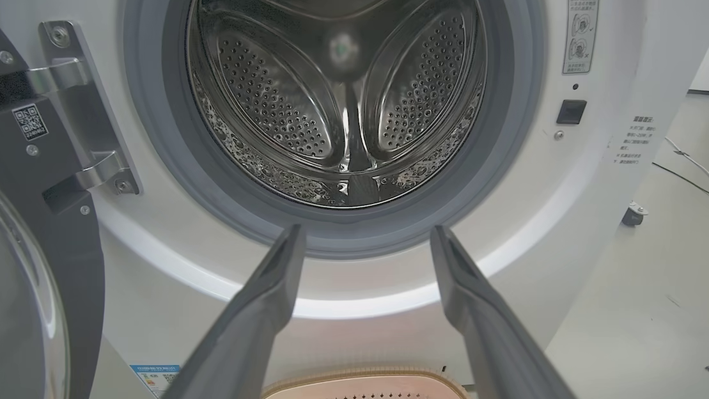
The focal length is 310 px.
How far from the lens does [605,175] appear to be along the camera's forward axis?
29.5cm

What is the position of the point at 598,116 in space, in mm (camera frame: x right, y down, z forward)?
(223, -76, 268)

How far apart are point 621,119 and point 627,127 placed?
0.013 meters

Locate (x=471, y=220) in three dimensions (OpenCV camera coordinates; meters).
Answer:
(0.132, 0.025, 0.344)

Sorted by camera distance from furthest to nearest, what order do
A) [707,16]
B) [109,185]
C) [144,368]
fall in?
[144,368], [109,185], [707,16]

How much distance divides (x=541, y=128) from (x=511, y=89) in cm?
5.5

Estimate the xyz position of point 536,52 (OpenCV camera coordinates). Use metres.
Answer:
(0.154, -0.125, 0.253)

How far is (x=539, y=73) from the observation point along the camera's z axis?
0.263m

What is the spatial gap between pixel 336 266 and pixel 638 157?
0.340 m

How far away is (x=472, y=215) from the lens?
0.342m

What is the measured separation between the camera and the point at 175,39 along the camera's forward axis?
0.916 ft

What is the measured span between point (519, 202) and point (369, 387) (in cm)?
31.7

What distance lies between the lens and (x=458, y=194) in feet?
1.078

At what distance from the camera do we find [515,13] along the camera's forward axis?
9.30 inches

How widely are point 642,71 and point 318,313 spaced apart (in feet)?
1.345

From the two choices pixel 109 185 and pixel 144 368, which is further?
pixel 144 368

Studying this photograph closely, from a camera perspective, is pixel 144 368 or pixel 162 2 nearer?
pixel 162 2

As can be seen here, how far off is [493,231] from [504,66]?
173 mm

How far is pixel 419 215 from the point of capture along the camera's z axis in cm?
34.9

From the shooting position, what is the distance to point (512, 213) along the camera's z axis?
1.079 ft

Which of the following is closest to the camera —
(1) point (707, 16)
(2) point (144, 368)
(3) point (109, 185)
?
(1) point (707, 16)

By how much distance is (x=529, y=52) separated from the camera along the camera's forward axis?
25.0 cm
